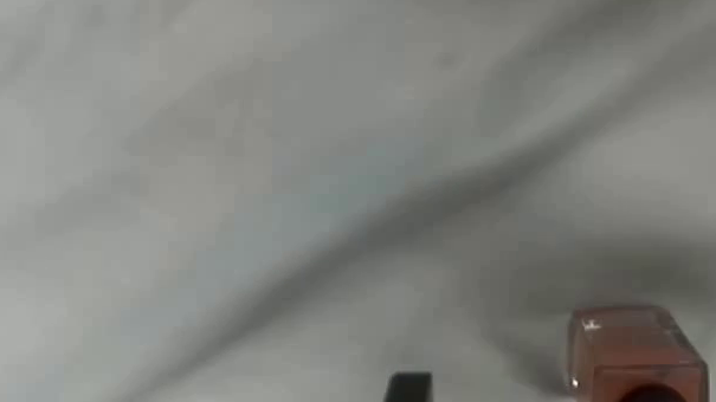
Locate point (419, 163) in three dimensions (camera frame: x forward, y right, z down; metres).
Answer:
(0.221, 0.016, -0.009)

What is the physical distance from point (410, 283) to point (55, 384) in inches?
3.90

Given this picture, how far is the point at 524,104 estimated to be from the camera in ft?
0.706

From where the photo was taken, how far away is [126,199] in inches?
9.16

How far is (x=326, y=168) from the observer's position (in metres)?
0.224

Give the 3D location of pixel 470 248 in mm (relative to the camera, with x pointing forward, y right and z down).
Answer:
(223, 29, 12)

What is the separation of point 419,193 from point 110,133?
0.253 ft

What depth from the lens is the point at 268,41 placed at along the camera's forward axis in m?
0.221

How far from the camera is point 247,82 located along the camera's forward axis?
0.223 m

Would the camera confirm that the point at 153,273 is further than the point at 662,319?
Yes

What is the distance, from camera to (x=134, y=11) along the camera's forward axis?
0.734ft

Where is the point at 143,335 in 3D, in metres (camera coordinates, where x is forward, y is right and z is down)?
(0.239, -0.055, 0.036)

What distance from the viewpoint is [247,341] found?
0.235 m

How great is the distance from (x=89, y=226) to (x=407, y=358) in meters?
0.088

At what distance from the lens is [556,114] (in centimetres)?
21.4

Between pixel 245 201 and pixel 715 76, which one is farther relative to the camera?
pixel 245 201

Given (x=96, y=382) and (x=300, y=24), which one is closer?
(x=300, y=24)

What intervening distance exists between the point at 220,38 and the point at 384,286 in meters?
0.073

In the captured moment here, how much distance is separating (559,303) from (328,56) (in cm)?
8.6

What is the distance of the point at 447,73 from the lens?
8.53 inches

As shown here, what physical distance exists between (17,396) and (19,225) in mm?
47
